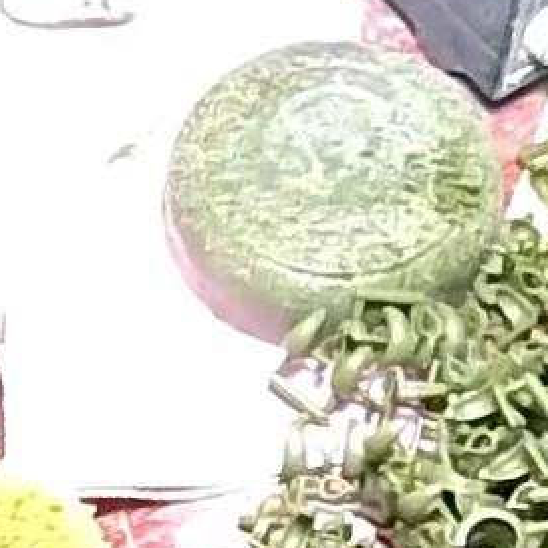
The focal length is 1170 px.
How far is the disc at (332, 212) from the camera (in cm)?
37.6
